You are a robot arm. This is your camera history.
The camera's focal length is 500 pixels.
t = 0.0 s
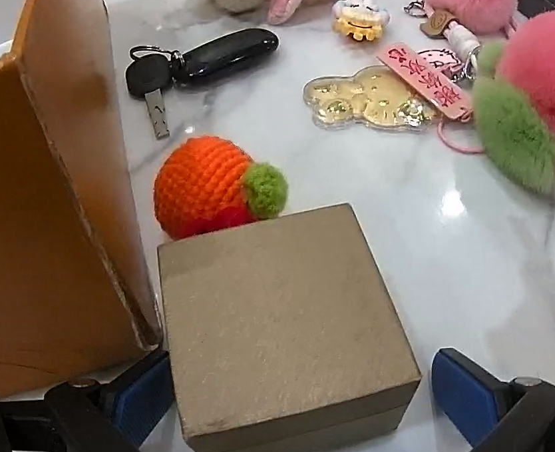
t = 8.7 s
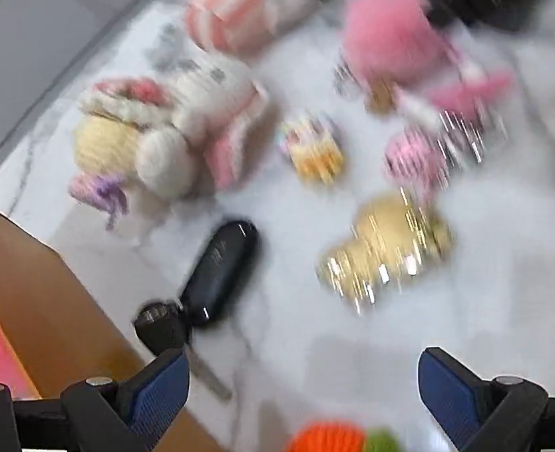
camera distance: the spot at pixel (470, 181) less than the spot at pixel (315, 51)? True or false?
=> True
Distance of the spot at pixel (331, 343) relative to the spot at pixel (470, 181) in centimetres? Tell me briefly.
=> About 11.8 cm, straight-line.
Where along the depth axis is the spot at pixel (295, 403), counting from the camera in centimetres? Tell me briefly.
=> Estimated at 23.9 cm.
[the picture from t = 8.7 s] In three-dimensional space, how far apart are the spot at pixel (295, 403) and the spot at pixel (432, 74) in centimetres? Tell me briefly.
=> They're about 21.1 cm apart.
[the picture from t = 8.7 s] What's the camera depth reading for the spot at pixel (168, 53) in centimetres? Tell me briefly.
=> 38.2 cm.
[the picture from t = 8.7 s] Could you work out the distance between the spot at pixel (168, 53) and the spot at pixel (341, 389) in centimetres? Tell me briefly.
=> approx 28.9 cm
